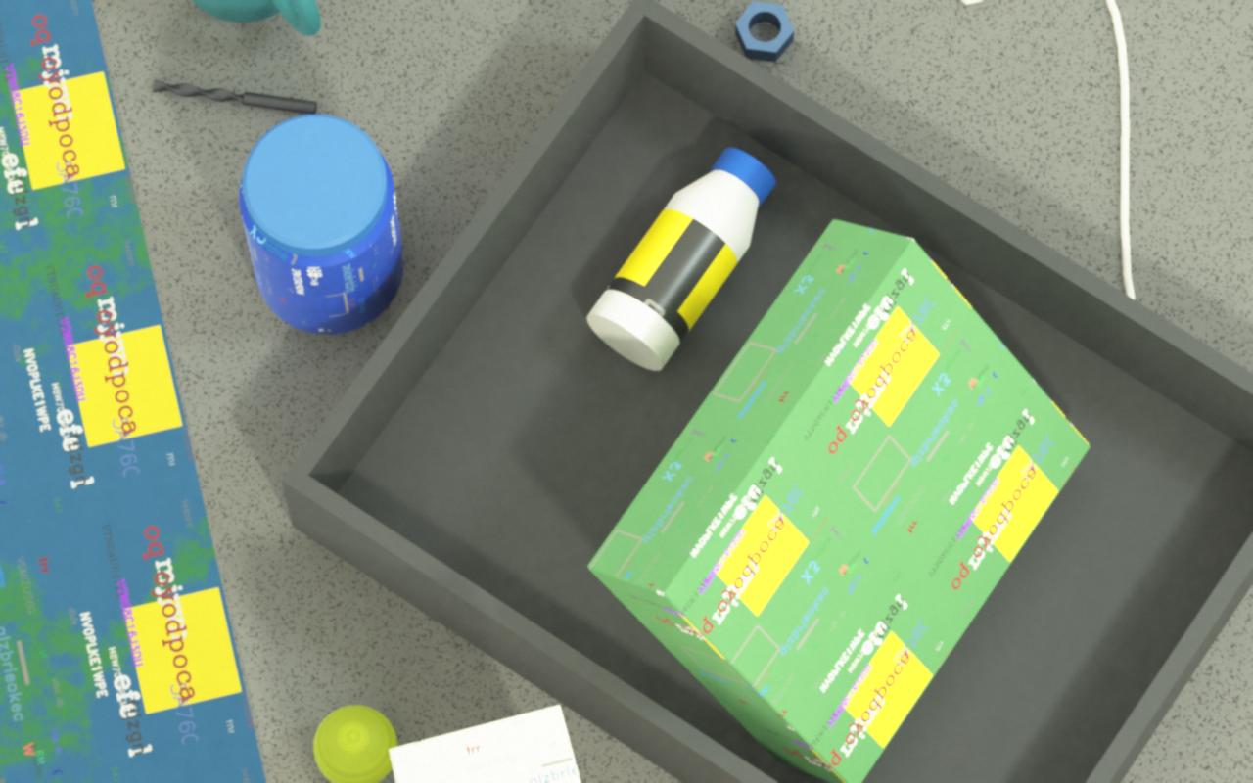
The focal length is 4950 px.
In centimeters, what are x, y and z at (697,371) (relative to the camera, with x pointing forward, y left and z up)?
(241.6, -3.5, 1.0)

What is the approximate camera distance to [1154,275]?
7.984 feet

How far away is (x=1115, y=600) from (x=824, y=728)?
176 mm

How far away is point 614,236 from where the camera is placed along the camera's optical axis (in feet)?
8.000

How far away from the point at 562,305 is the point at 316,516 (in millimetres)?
174

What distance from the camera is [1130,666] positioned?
2.367m

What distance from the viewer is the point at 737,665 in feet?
7.381

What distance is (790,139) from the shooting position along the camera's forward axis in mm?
2422

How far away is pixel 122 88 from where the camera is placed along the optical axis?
246.8 centimetres

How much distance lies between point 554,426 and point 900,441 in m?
0.202

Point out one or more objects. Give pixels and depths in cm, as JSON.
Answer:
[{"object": "ball", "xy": [354, 745], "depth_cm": 232.0}]

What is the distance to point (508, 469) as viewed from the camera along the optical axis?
2401mm

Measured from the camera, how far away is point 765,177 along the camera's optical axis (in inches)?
95.01

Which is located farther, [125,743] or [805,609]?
[125,743]

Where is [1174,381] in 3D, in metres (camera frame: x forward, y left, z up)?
(2.384, -0.264, 0.005)

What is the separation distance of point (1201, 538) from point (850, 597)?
0.203m

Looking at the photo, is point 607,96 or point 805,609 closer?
point 805,609

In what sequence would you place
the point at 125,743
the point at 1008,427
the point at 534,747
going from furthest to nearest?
the point at 125,743
the point at 1008,427
the point at 534,747
